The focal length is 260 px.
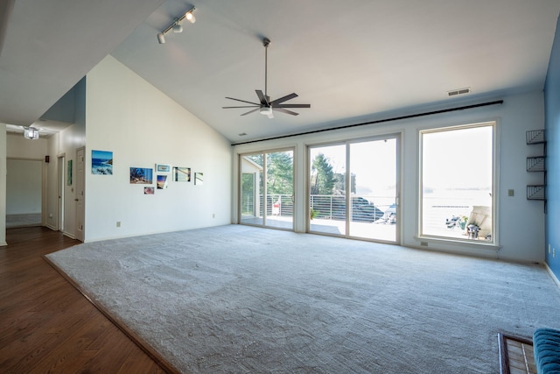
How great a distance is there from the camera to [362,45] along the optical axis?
3.95 m

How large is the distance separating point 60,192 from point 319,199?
7083 millimetres

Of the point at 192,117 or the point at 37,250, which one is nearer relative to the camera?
the point at 37,250

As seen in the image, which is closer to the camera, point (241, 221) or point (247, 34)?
point (247, 34)

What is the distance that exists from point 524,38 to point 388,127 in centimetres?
253

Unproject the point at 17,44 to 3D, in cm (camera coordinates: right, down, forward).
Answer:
(-257, -140, 254)

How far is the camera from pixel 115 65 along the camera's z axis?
5.97 metres

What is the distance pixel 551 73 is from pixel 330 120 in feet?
12.3

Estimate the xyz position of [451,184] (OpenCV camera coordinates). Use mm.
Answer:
(3374, -52, 5125)

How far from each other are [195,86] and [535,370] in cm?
677

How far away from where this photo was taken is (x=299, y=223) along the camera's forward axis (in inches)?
281

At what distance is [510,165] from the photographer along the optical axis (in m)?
4.41

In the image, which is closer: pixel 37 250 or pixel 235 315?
pixel 235 315

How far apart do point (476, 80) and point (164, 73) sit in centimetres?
612

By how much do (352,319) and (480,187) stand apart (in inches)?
161

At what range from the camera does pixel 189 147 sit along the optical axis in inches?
295

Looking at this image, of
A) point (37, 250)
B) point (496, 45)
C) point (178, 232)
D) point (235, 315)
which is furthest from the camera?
point (178, 232)

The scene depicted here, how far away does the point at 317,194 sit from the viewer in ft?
22.8

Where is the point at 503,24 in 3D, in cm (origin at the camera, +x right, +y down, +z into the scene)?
(275, -199, 320)

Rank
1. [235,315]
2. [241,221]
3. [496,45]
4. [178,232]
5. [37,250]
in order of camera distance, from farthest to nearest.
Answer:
1. [241,221]
2. [178,232]
3. [37,250]
4. [496,45]
5. [235,315]

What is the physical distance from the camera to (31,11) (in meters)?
2.10

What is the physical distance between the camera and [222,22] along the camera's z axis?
4.13m

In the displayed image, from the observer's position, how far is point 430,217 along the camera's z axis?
17.4 feet
